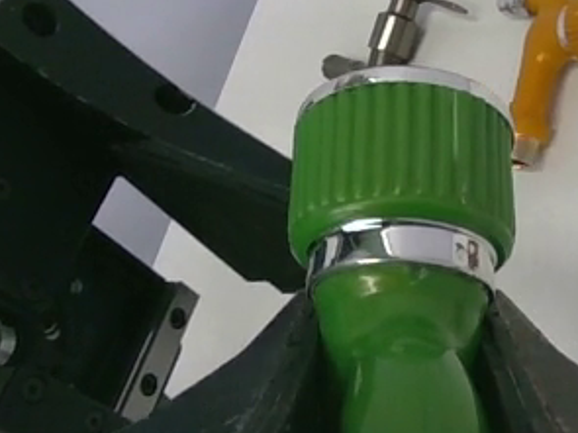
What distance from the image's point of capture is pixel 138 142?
181mm

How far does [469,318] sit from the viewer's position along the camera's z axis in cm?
10.8

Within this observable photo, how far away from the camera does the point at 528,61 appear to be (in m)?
0.384

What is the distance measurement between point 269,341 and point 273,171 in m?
0.075

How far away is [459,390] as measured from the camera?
0.317ft

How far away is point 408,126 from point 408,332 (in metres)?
0.031

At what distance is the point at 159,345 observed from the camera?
0.711 ft

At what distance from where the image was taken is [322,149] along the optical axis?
0.118 metres

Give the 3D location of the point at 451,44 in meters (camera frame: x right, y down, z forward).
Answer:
(0.104, -0.110, 0.479)

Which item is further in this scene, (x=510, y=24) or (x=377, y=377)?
(x=510, y=24)

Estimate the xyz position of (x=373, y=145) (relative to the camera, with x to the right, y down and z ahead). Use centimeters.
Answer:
(1.3, -1.0, 11.3)

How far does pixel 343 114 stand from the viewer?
0.118 metres

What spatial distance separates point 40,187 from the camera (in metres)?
0.186

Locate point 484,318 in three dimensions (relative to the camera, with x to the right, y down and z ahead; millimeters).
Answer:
(30, 16, 115)

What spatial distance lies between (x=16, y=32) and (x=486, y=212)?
11.3 centimetres

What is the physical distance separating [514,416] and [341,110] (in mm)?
54

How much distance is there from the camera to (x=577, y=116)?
1.228ft

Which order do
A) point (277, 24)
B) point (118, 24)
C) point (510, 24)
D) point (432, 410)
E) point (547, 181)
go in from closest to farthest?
point (432, 410) → point (547, 181) → point (510, 24) → point (277, 24) → point (118, 24)

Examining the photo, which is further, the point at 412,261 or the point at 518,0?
the point at 518,0

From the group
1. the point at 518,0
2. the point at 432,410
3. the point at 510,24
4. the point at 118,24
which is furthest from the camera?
the point at 118,24

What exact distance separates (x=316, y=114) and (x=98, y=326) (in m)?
0.115
